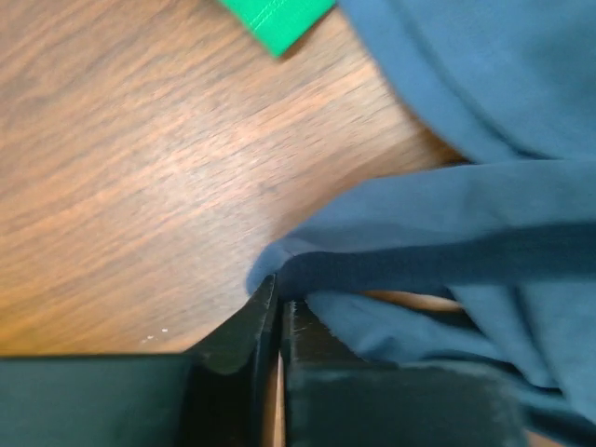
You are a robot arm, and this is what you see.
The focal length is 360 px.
How far would I have to move to get from the point at (343, 227) to the point at (53, 167) in a straight line? (Unit: mm) Just the number. 146
Of the point at (343, 227) and the point at (53, 167), which one is farther from the camera? point at (53, 167)
distance camera the point at (539, 372)
(Unit: mm) Just the number. 146
depth of the point at (386, 319)
(Unit: mm) Just the number. 168
Camera distance of the point at (370, 359)? (Unit: mm) Just the number. 175
What's the range from the camera to the point at (184, 237)? (Unit: mm) Just the number. 178
Depth reading at the point at (368, 320)? (Unit: mm) Just the number. 170
How far are the point at (184, 237) and the point at (370, 359) from each other? (Unit: mm) Just the number. 108
